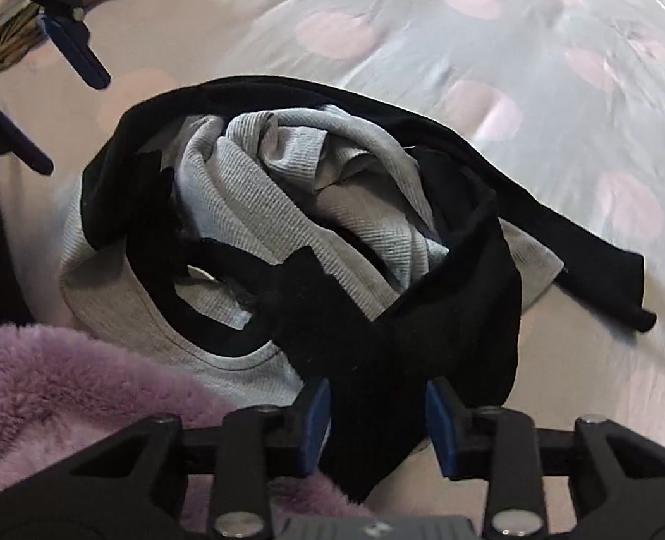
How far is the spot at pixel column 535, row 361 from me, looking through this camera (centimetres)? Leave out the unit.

26.9

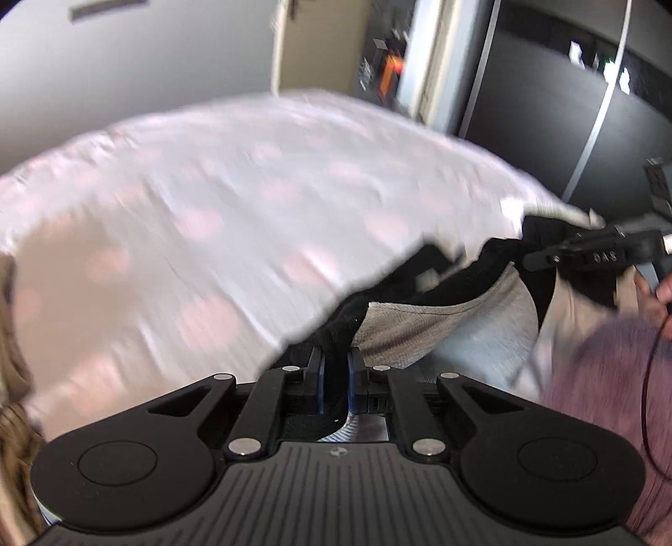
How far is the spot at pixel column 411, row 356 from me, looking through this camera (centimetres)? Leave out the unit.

16.2

